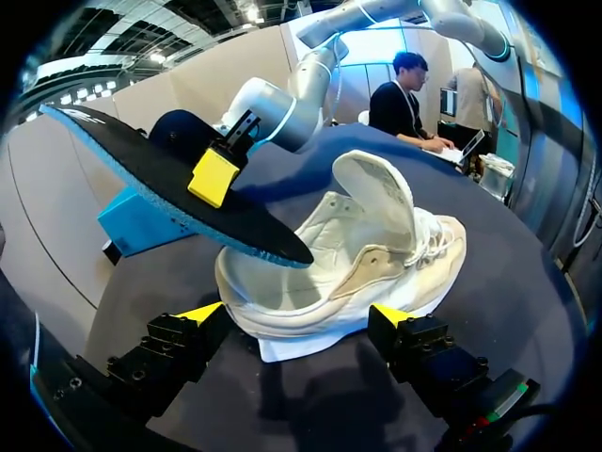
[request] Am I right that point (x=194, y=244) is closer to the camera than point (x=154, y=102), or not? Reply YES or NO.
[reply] YES
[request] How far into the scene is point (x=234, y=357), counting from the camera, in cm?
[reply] 18.4 centimeters
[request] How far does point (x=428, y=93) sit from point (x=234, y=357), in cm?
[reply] 281.8 centimeters
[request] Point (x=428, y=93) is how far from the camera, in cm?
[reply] 158.9 centimeters
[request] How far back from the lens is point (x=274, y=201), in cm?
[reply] 42.3 centimeters
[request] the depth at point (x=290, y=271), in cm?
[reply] 17.7 centimeters
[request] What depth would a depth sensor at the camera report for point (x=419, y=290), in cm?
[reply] 16.0 centimeters
